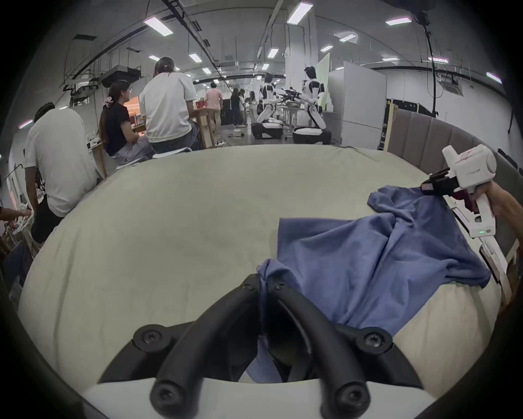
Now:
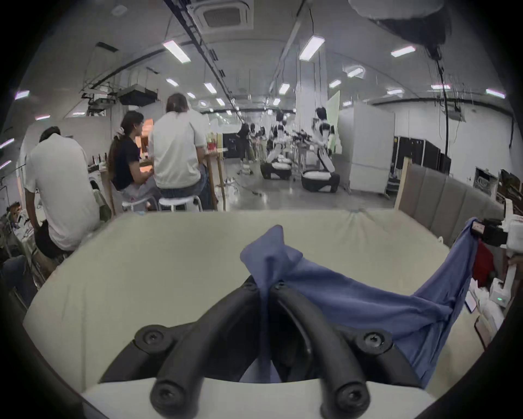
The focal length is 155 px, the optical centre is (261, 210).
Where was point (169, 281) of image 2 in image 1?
[162, 193]
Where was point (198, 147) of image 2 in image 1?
[188, 101]
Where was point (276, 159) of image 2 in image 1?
[267, 120]
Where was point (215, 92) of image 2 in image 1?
[200, 61]
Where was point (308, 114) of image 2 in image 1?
[298, 78]
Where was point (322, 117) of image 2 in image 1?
[311, 77]
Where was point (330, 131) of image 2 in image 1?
[320, 89]
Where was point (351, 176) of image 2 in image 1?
[343, 134]
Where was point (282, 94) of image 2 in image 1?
[271, 59]
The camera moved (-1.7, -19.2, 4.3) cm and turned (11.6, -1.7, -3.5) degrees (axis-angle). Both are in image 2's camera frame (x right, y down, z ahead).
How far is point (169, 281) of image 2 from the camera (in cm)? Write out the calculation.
Same point in image 1: (162, 193)
Lens distortion: too large to triangulate
Depth by eye ≈ 36.7 cm
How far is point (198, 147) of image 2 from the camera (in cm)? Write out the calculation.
Same point in image 1: (188, 101)
Lens distortion: too large to triangulate
Depth by eye ≈ 100.8 cm
